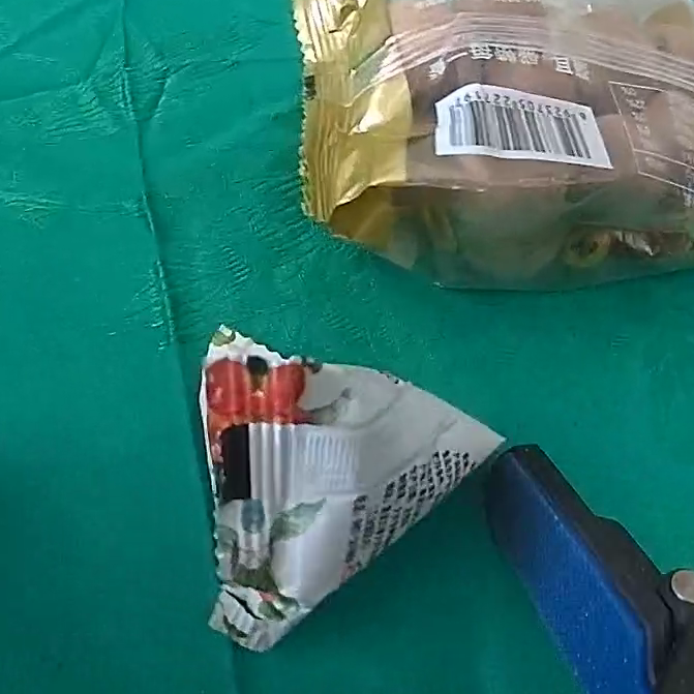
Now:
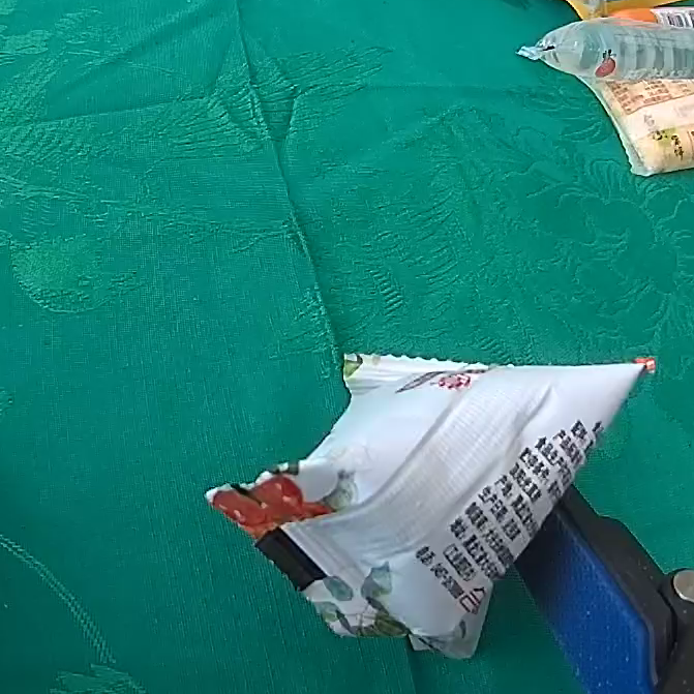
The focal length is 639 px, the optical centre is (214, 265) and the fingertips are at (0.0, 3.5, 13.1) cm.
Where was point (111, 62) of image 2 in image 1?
out of view
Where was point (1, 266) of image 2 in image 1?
out of view
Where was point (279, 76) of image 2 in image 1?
[154, 56]
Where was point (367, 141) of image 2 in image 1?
[232, 116]
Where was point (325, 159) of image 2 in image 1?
[186, 137]
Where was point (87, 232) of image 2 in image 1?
out of view
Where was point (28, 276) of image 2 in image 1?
out of view
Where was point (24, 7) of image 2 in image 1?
out of view
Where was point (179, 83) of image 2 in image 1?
[58, 70]
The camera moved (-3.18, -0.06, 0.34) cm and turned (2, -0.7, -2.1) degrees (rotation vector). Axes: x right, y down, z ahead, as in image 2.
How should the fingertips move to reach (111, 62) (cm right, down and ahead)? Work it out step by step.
In image 1: out of view, so can't triangulate
Estimated depth ~ 18.3 cm
Right of the camera ~ -3.1 cm
Down from the camera ~ -6.1 cm
From the fingertips = (right, down, depth) - fingertips = (-3.1, -6.1, 18.3) - (0.0, 3.5, 13.1) = (-3.1, -9.6, 5.2) cm
Between the fingers? no
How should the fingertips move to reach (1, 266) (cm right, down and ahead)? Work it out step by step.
In image 1: out of view, so can't triangulate
Estimated depth ~ 13.9 cm
Right of the camera ~ -4.8 cm
Down from the camera ~ 0.0 cm
From the fingertips = (right, down, depth) - fingertips = (-4.8, 0.0, 13.9) - (0.0, 3.5, 13.1) = (-4.8, -3.5, 0.8) cm
Between the fingers? no
